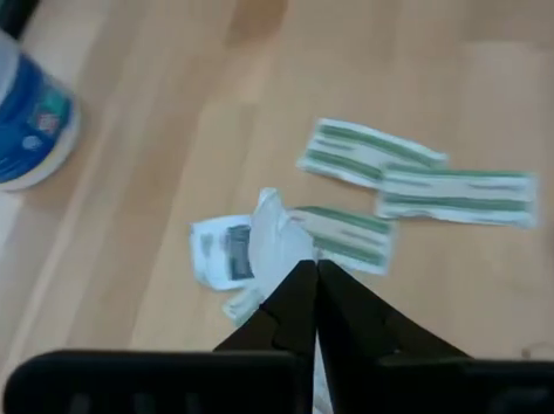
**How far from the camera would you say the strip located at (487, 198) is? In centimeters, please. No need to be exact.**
The strip located at (487, 198) sits about 22 centimeters away.

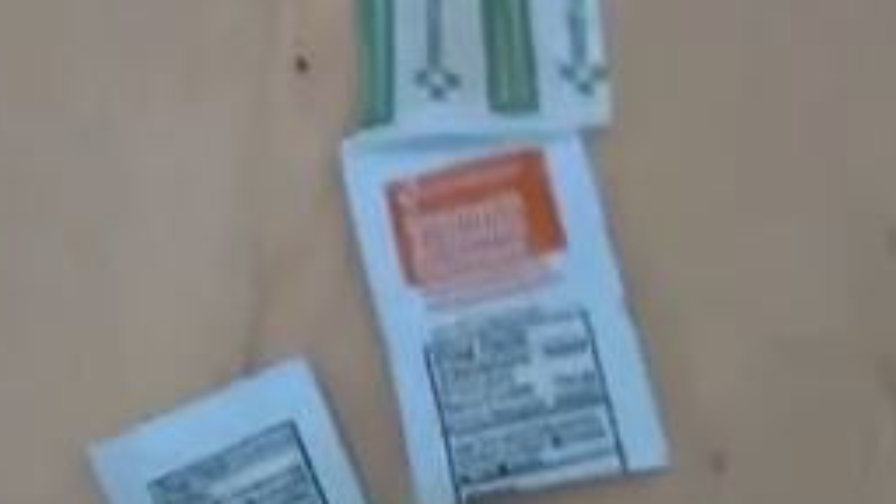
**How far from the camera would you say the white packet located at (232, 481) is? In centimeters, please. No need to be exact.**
The white packet located at (232, 481) sits about 15 centimeters away.

